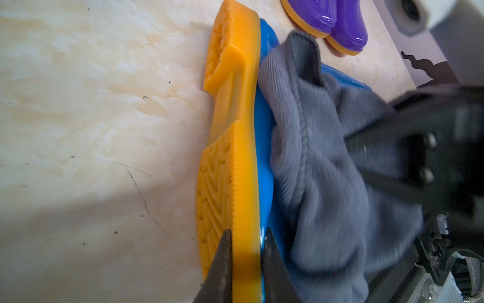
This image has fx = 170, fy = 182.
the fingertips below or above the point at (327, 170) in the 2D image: Below
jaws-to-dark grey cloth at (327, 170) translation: Right: 4.9 centimeters, up: 3.1 centimeters, forward: 2.0 centimeters
